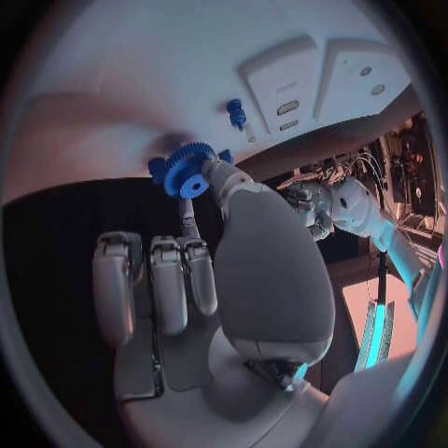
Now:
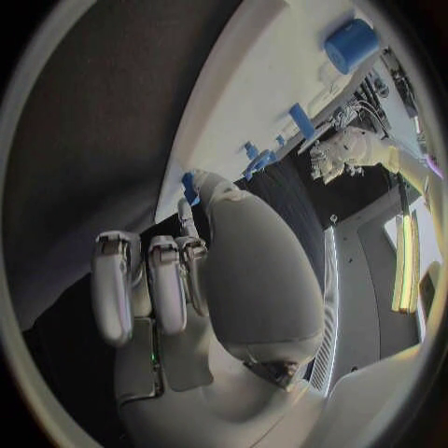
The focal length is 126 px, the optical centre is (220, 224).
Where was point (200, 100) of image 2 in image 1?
out of view
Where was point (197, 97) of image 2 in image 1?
out of view
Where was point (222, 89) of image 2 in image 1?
out of view
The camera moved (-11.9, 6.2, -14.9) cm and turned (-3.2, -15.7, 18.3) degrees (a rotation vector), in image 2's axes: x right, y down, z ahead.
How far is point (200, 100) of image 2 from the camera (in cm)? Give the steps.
Match in image 1: out of view, so can't triangulate
Depth by eye ≈ 5.8 cm
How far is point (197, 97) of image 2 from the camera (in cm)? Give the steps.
Match in image 1: out of view, so can't triangulate
Depth by eye ≈ 5.8 cm
